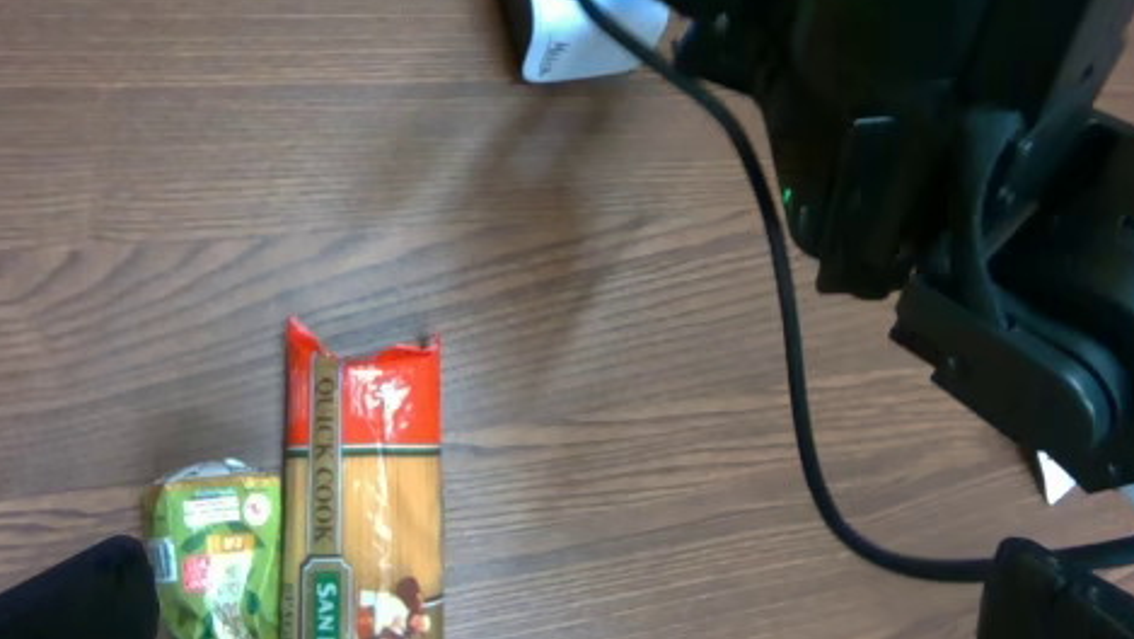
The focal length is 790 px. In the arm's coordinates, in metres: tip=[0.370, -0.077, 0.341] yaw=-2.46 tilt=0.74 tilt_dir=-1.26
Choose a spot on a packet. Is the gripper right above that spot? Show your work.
Packet: pixel (366, 410)
Spot straight below the gripper: (352, 509)
Gap right in the picture ≈ 0.004 m
Gap up in the picture ≈ 0.048 m
Picture right, in the arm's axes = (cos(yaw), sin(yaw)) = (cos(-2.46), sin(-2.46)) = (-0.777, -0.630)
Picture up, in the arm's axes = (-sin(yaw), cos(yaw)) = (0.630, -0.777)
Move = gap right × picture right + gap up × picture up = 0.004 × (-0.777, -0.630) + 0.048 × (0.630, -0.777) = (0.027, -0.040) m
New position = tip + move = (0.370, -0.077) + (0.027, -0.040) = (0.397, -0.117) m
Distance to move = √(0.027² + (-0.040)²) = 0.048 m
Lined up (within 0.02 m)? 0.048 ≥ 0.02, so no
